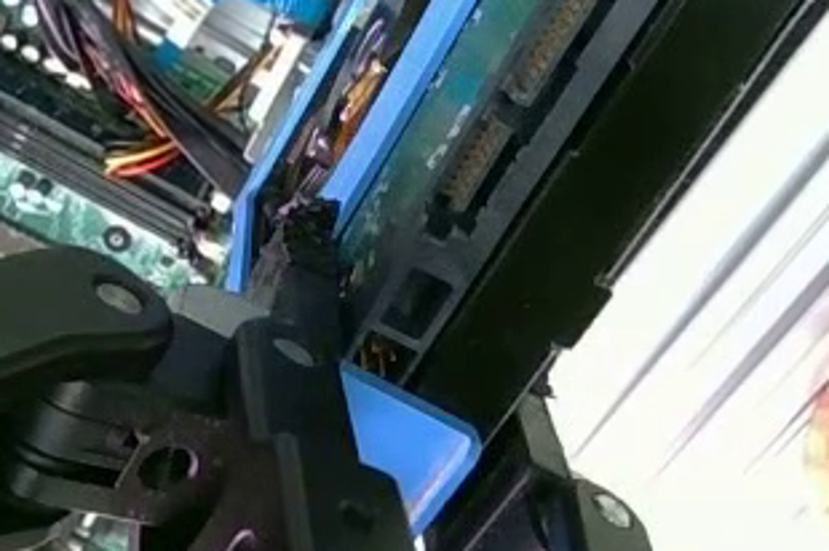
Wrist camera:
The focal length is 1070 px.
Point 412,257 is 31 centimetres above the table.
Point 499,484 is 32 centimetres above the table.
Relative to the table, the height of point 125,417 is 34 centimetres.
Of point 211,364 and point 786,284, point 211,364 is higher.
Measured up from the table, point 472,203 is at 31 centimetres.
